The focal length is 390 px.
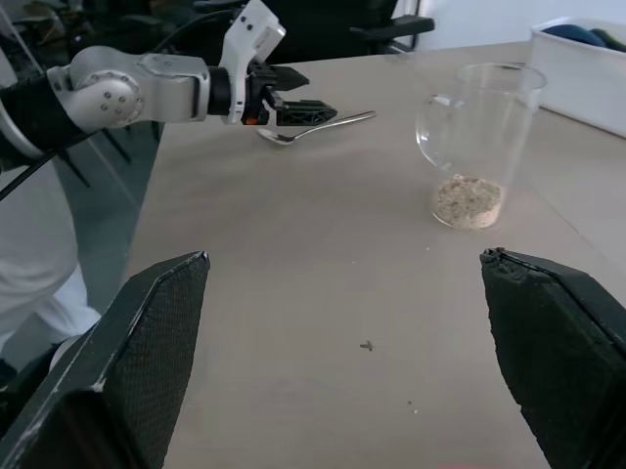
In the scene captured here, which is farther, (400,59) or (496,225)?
(400,59)

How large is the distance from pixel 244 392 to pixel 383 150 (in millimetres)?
301

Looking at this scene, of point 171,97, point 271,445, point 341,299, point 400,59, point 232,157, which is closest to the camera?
point 271,445

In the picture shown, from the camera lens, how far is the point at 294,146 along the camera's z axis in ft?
1.484

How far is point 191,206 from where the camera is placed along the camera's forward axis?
14.89 inches

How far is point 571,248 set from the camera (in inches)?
12.07

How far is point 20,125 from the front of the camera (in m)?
0.315

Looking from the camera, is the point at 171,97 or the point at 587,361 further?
the point at 171,97

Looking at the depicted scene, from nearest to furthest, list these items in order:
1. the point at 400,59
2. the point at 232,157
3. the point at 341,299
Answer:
the point at 341,299 → the point at 232,157 → the point at 400,59

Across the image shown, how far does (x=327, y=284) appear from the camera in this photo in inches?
11.55

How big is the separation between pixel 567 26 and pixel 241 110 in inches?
15.17

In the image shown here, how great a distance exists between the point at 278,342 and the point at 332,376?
0.043 m

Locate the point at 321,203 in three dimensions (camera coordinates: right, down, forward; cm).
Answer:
(1.2, -2.8, 36.9)

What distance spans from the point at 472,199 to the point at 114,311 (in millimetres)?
321

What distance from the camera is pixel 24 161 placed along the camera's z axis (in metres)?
0.336

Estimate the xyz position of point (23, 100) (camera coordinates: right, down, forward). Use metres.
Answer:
(-0.232, -0.109, 0.311)

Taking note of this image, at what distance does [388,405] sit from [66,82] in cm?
34.9

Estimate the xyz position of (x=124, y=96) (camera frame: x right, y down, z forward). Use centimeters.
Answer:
(-15.6, -11.7, 32.7)

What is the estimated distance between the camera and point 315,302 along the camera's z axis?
28.2cm

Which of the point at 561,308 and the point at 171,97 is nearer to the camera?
the point at 561,308

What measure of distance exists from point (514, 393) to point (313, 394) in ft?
0.543

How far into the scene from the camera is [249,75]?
0.379 metres

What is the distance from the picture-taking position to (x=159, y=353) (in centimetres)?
7.0
